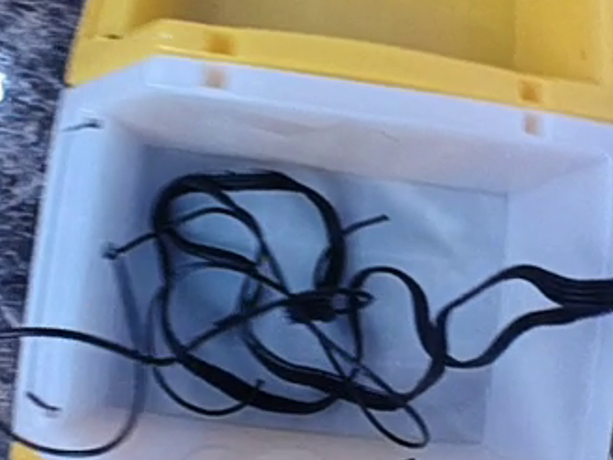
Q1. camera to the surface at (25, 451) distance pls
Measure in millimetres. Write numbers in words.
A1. one hundred eighty-six millimetres

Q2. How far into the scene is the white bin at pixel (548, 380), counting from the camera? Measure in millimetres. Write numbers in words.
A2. one hundred ninety millimetres

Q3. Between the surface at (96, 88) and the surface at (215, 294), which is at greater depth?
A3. the surface at (215, 294)

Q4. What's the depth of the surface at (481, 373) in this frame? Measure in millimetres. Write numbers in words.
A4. two hundred thirty-nine millimetres

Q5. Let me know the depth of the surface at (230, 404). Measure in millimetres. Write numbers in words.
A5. two hundred twenty-eight millimetres

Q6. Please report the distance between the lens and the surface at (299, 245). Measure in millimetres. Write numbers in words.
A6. two hundred thirty-eight millimetres

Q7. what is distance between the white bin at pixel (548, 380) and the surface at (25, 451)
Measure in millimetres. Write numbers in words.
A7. one hundred sixty-eight millimetres

